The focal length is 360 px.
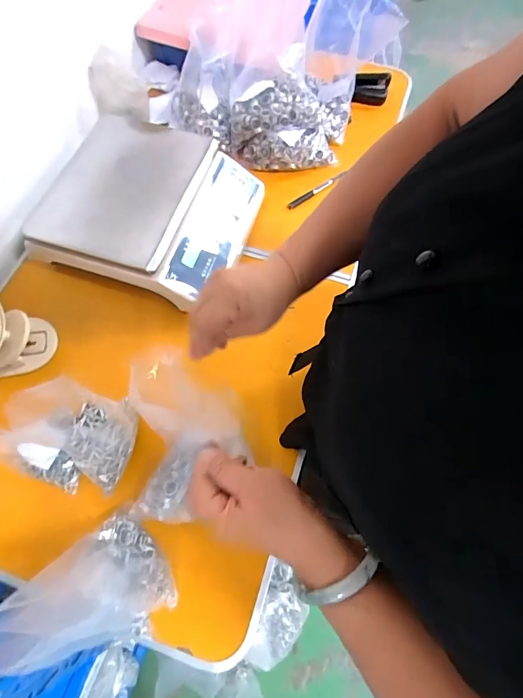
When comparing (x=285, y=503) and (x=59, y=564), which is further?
(x=59, y=564)

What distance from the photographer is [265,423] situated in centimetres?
54.4

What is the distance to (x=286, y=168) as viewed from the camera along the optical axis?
2.422ft

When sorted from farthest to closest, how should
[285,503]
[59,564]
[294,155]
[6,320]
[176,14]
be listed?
[176,14] → [294,155] → [6,320] → [59,564] → [285,503]

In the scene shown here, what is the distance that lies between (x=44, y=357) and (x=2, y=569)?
302 mm

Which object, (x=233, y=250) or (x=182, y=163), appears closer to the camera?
(x=182, y=163)

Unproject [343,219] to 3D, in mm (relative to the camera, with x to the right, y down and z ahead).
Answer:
(74, -116, 325)

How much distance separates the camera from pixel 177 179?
1.926 feet

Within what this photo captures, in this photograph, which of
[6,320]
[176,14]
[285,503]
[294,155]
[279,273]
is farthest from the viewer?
[176,14]

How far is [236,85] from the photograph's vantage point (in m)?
0.722

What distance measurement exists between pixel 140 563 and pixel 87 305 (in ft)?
1.384

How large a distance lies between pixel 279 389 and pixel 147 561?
0.952 ft

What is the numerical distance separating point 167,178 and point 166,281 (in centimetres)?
17.9

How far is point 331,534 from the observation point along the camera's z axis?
259mm

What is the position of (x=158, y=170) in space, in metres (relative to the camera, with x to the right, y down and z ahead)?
(-0.169, -0.294, 0.595)

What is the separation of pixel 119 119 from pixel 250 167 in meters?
0.261

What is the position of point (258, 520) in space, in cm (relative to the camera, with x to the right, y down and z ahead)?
(-0.2, 12.4, 26.0)

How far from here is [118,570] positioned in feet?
1.462

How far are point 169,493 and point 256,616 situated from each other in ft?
0.622

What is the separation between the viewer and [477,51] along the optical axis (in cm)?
208.2

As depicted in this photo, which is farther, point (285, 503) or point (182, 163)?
point (182, 163)

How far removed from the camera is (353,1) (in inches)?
24.77

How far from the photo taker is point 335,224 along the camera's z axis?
0.326 metres
